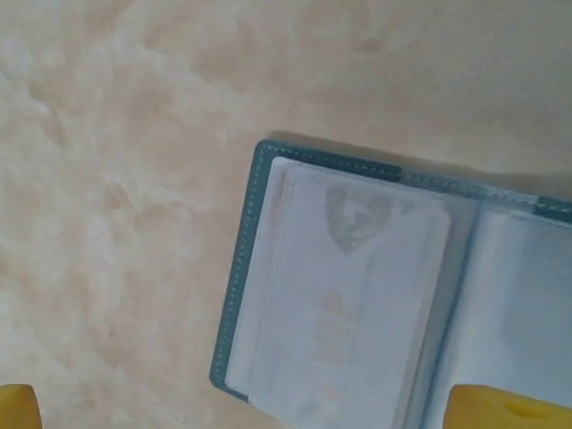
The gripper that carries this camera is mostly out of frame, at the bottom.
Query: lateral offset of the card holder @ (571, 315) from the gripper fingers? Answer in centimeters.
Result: 9 cm right.
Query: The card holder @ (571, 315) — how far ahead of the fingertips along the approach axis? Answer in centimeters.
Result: Approx. 5 cm.
